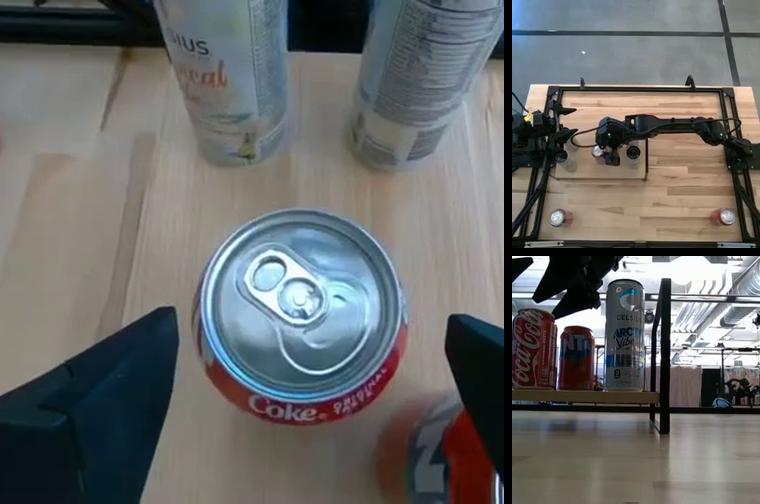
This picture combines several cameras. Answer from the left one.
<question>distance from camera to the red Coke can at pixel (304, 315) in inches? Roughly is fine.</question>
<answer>The camera is 5 in from the red Coke can at pixel (304, 315).</answer>
